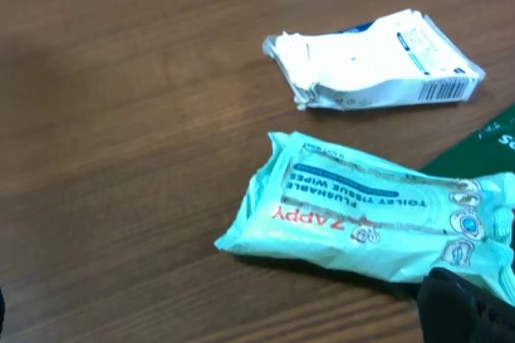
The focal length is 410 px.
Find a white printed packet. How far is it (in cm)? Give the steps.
Pixel: (390, 63)
Edge pixels: (282, 67), (461, 53)
Apparent size = sqrt((461 - 282)**2 + (67 - 53)**2) = 180 px
Physical size ~ 11.8 cm
Distance from the camera = focal length * physical size / apparent size = 410 * 11.8 / 180 = 26.9 cm
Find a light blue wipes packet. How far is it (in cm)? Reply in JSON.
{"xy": [344, 211], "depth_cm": 18.1}
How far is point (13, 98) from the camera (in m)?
0.315
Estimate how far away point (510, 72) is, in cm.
27.5
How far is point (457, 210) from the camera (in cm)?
17.3
